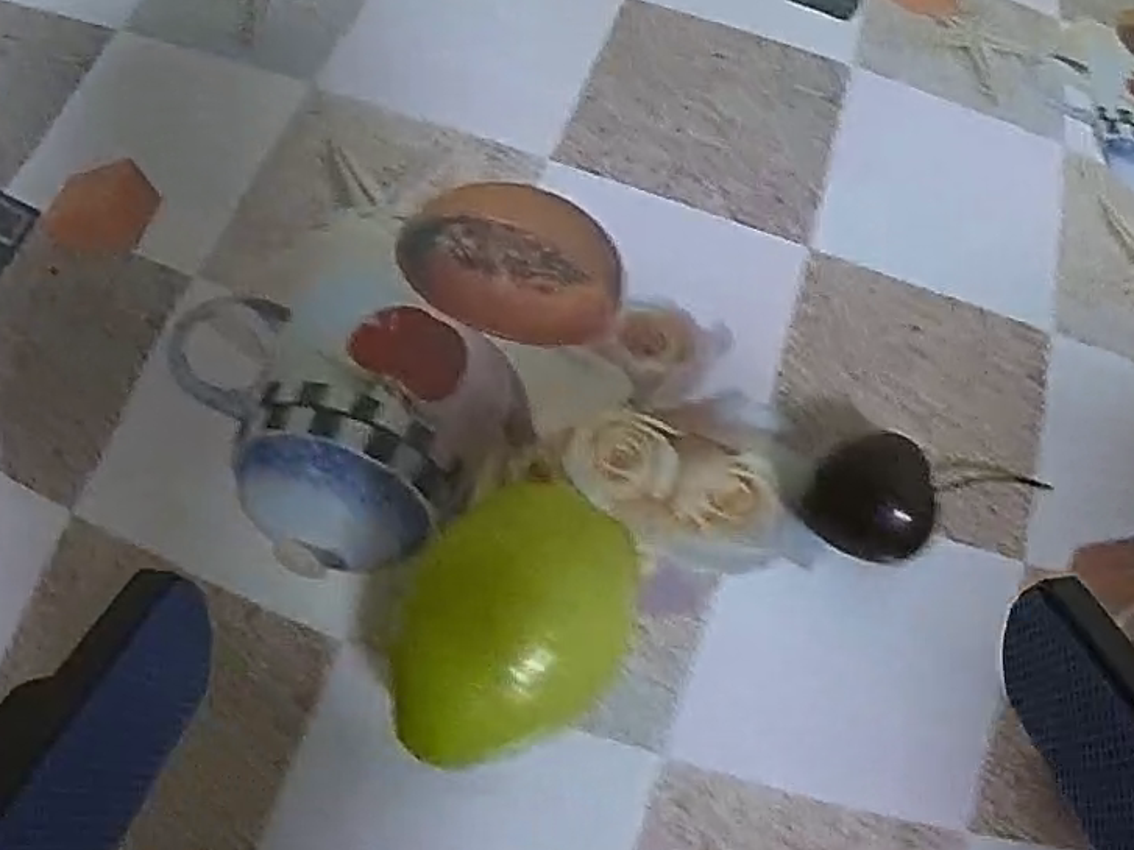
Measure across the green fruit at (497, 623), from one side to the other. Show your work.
True span ≈ 3.9 cm
Edges: (417, 560), (598, 703)
Span in pixels = sqrt((598 - 417)^2 + (703 - 560)^2) = 231 px
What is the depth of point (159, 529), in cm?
18.1
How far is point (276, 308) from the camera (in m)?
0.208
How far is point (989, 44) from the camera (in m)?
0.271
